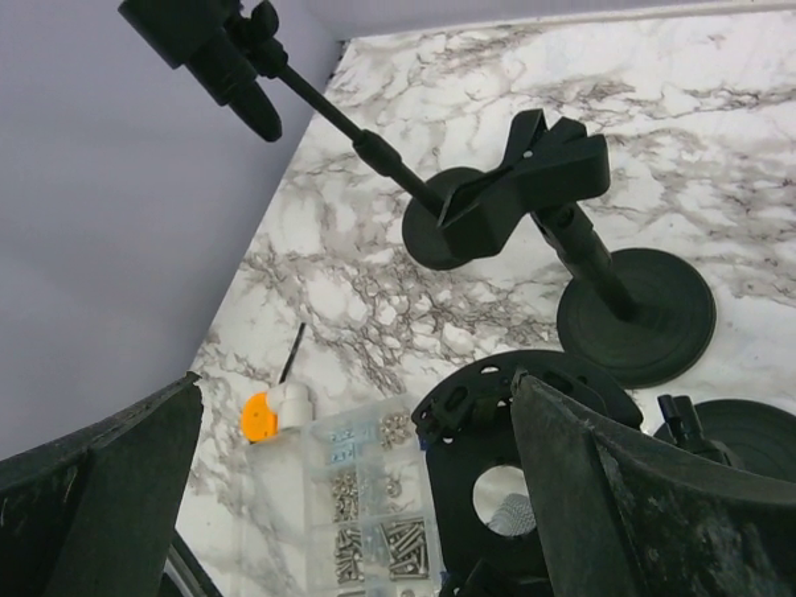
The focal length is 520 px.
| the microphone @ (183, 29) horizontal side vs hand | left |
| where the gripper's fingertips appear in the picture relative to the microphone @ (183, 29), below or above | below |
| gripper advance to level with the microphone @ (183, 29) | 22.0 cm |
